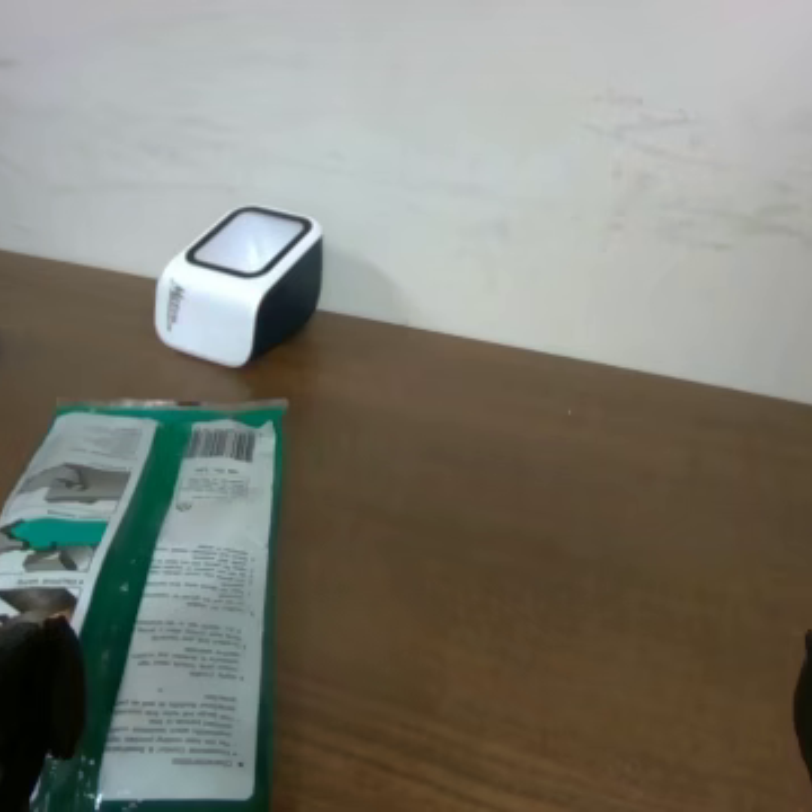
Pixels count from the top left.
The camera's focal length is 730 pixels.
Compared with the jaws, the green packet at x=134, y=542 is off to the left.
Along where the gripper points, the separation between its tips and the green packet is 0.20m.
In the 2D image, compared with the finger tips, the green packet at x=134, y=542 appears higher.
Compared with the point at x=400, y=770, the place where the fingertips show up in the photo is higher.
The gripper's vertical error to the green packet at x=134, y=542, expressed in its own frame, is 0.13m down.
